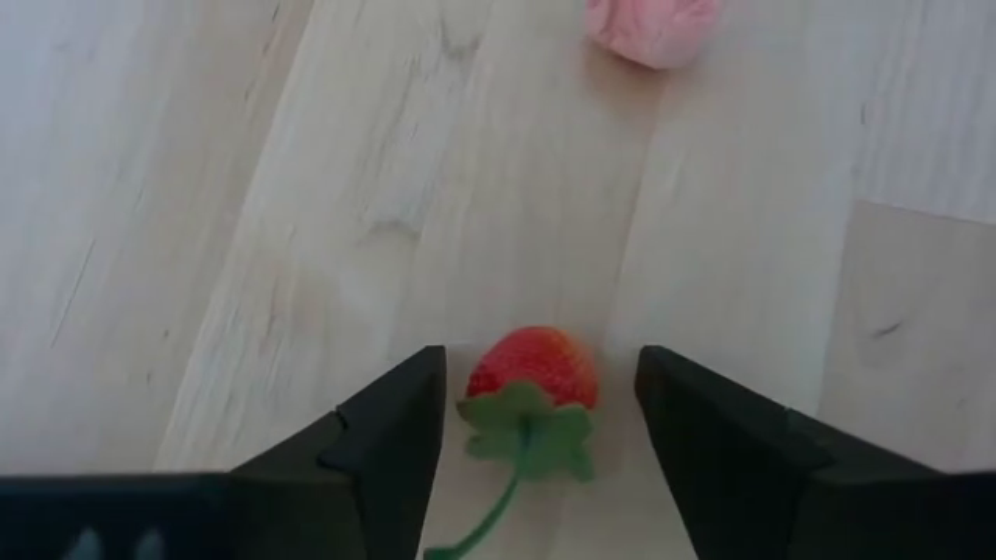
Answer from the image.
how far to the small red toy strawberry at (533, 371) from the fingertips

The fingertips are 0.5 inches from the small red toy strawberry at (533, 371).

